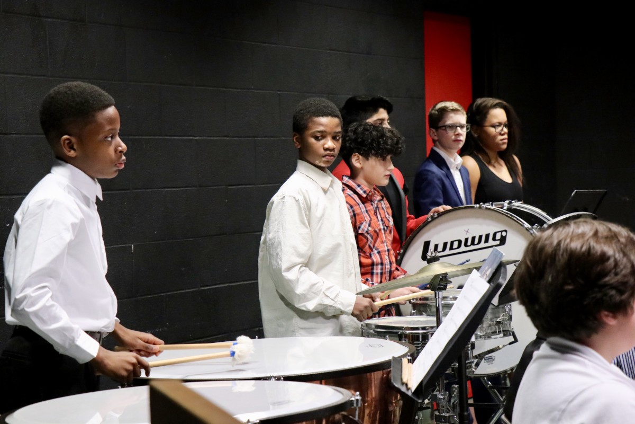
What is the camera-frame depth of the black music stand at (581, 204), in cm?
381.8
